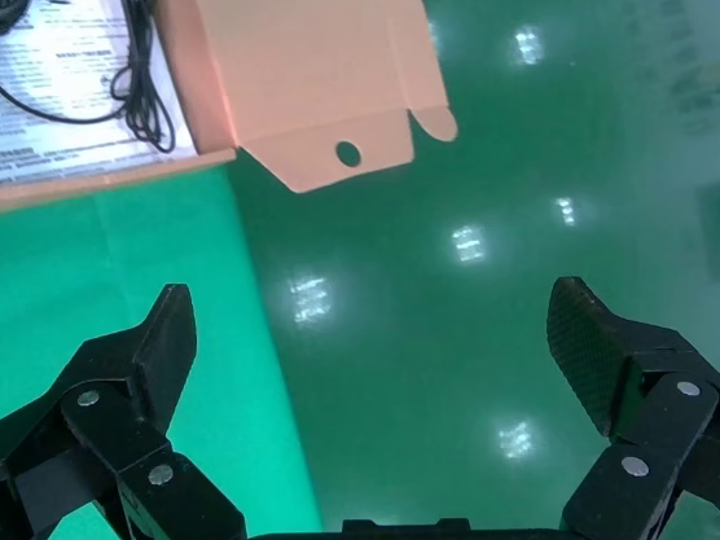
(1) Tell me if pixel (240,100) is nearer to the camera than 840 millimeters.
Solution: yes
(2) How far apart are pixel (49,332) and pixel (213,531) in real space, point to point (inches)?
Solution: 12.7 inches
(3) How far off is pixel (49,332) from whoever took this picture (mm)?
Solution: 343 millimeters
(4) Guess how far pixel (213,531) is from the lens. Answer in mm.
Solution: 71 millimeters
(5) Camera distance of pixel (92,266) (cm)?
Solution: 36.4 centimeters
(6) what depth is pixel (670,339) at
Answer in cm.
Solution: 12.0 centimeters
